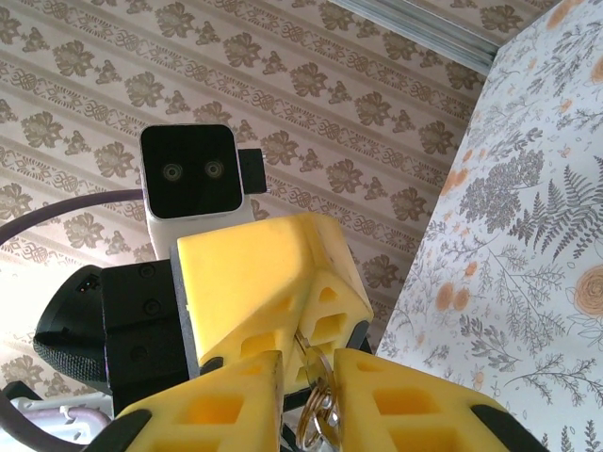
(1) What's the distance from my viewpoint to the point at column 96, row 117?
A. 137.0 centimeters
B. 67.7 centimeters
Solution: B
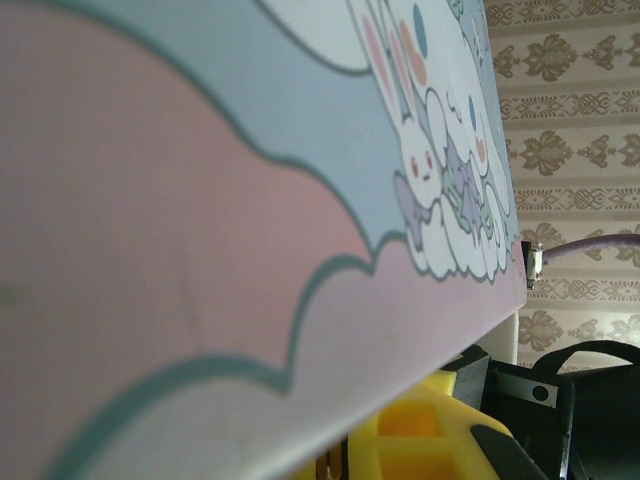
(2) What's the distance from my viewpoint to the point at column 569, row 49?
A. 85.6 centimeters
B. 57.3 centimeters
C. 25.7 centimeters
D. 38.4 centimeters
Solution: B
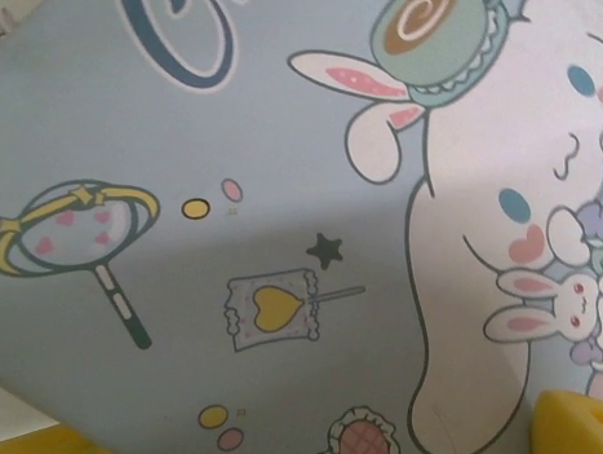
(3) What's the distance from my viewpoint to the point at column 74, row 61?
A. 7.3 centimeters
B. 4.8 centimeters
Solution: A
